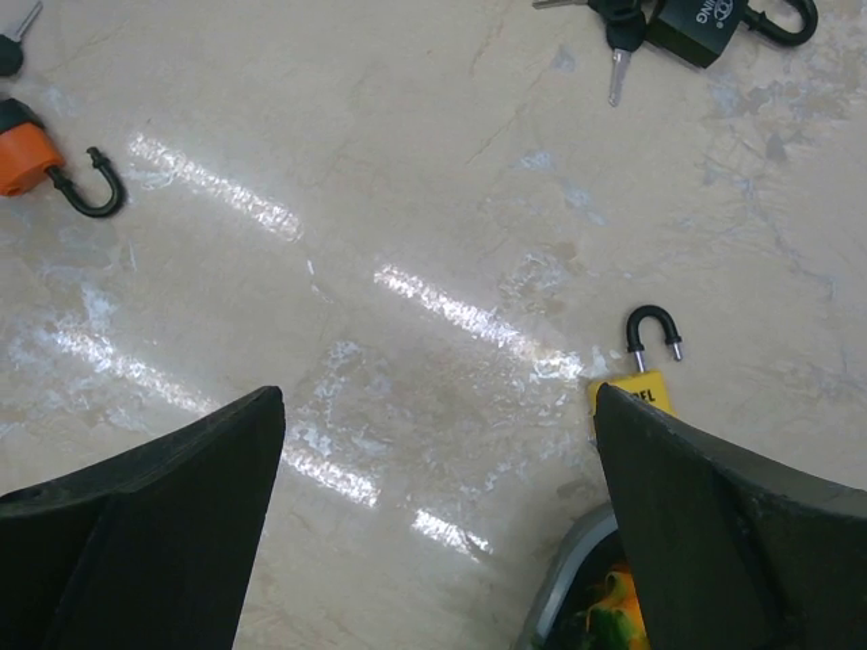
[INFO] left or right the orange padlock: Left
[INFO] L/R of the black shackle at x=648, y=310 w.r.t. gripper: Right
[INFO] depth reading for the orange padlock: 0.317 m
